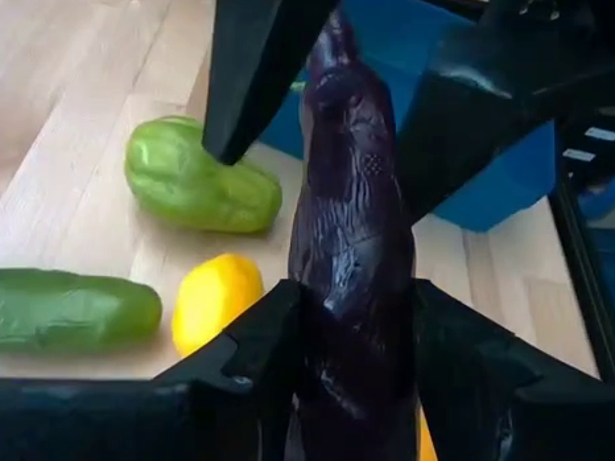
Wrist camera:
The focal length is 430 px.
Euclidean distance to the gripper's fingertips: which is larger, that of the dark purple eggplant or that of the cucumber? Name the object. cucumber
Please identify whether the green pepper or the yellow lemon is closer to the gripper's fingertips. yellow lemon
